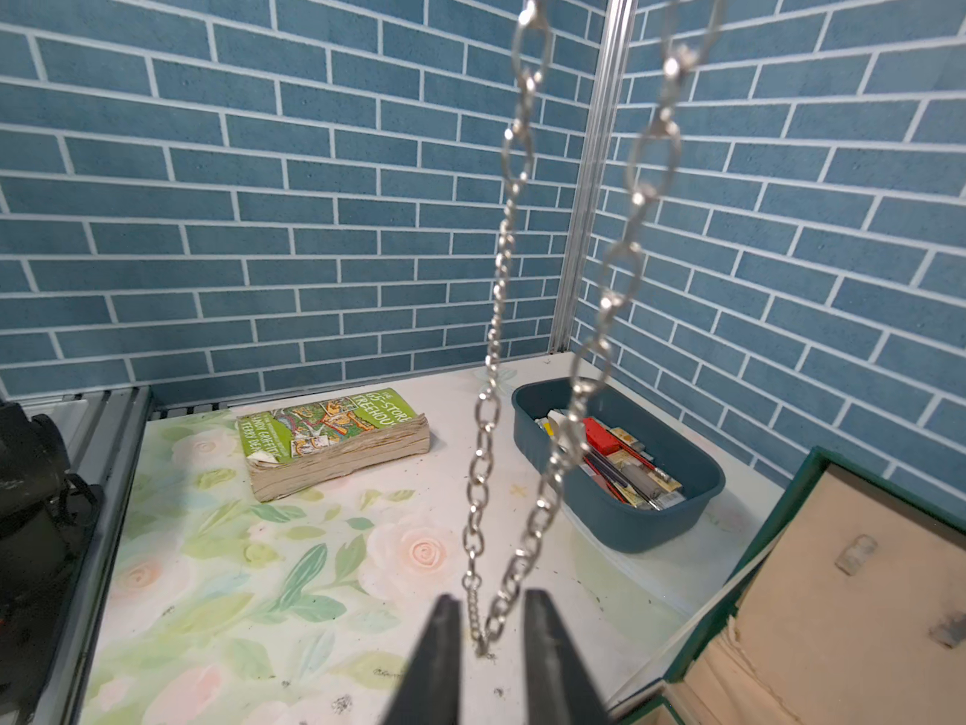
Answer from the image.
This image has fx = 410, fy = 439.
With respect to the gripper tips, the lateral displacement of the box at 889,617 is twenty-one centimetres right.
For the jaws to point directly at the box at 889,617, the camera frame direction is down.
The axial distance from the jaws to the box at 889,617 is seven centimetres.
